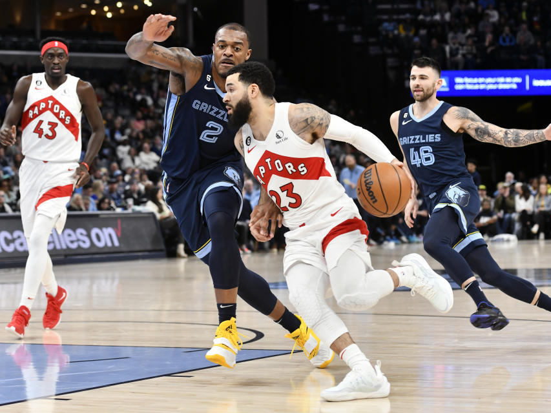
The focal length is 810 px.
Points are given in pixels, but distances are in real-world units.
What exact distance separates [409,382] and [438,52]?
21.0 metres

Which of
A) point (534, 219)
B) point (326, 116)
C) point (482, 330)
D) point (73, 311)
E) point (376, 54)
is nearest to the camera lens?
point (326, 116)

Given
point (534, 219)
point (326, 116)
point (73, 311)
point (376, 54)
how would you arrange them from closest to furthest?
point (326, 116) → point (73, 311) → point (534, 219) → point (376, 54)

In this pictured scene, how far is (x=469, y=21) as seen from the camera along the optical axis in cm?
2579

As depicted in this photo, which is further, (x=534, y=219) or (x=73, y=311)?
(x=534, y=219)

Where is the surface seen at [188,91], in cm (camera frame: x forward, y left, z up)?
(481, 52, 68)

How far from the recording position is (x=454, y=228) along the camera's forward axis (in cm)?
542

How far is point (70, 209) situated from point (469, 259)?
1067 centimetres

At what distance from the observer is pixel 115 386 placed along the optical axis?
3953mm

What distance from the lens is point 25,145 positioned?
21.2 feet

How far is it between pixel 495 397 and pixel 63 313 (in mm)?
4725

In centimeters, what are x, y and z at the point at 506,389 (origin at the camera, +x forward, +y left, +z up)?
(371, -106, -84)

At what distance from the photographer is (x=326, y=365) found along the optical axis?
14.8 ft

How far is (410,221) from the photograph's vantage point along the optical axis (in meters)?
5.55

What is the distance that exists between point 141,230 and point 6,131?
31.1 feet

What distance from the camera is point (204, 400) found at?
3.64 meters

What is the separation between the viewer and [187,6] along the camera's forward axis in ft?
93.8

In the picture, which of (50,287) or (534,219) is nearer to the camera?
(50,287)

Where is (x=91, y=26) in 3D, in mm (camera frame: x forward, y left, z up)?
(27978, 6398, 6252)

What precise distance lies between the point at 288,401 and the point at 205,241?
1463 millimetres

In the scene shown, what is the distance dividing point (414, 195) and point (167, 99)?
65.5 inches

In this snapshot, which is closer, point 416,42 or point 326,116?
point 326,116

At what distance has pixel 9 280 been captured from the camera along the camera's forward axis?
11.1 meters
